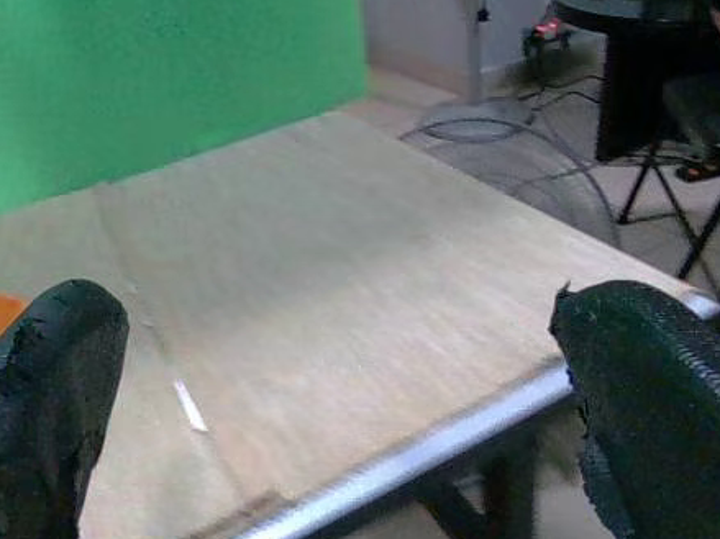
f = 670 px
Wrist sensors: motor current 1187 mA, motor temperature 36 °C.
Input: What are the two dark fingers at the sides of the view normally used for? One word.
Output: Gripping
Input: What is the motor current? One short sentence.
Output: The motor current is 1187 mA.
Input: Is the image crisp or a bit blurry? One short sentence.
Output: The image is a bit blurry.
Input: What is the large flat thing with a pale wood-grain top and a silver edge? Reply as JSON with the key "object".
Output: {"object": "table"}
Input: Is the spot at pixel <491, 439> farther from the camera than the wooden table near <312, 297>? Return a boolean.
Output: False
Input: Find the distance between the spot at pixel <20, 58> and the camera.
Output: 0.44 metres.
